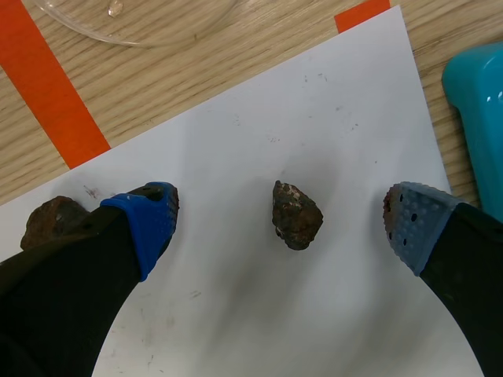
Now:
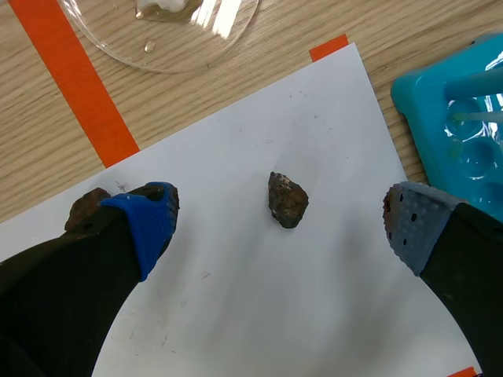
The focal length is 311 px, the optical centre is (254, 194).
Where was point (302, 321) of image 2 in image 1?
[308, 346]
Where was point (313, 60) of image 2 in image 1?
[339, 30]
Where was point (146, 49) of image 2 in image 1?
[111, 12]
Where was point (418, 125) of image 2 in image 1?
[477, 125]
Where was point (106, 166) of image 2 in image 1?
[70, 166]
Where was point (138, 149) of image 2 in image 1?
[109, 147]
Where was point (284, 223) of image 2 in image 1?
[290, 245]
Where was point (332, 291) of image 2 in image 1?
[344, 316]
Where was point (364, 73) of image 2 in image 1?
[408, 50]
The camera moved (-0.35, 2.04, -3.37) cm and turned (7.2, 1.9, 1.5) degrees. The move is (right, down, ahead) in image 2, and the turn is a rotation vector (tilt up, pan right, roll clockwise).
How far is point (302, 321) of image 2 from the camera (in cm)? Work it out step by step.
Same point in image 1: (308, 346)
Lens distortion: small
Corrected for the turn = (308, 346) rotated by (-7.2, -1.9, -1.5) degrees = (306, 395)
Parallax in y = 395 − 321 = 74 px
Pixels from centre = 395 − 194 = 201 px
Depth = (focal length × move down − pixels from centre × move ahead) / parallax = (311 × 2.04 − 201 × (-3.37)) / 74 = (634.44 − (-677.37)) / 74 = 1311.81 / 74 = 17.7 cm
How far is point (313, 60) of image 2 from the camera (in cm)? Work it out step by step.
Same point in image 1: (339, 30)
Lens distortion: small
Corrected for the turn = (339, 30) rotated by (-7.2, -1.9, -1.5) degrees = (320, 76)
Parallax in y = 76 − 60 = 16 px
Pixels from centre = 76 − 194 = -118 px
Depth = (focal length × move down − pixels from centre × move ahead) / parallax = (311 × 2.04 − (-118) × (-3.37)) / 16 = (634.44 − 397.66) / 16 = 236.78 / 16 = 14.8 cm
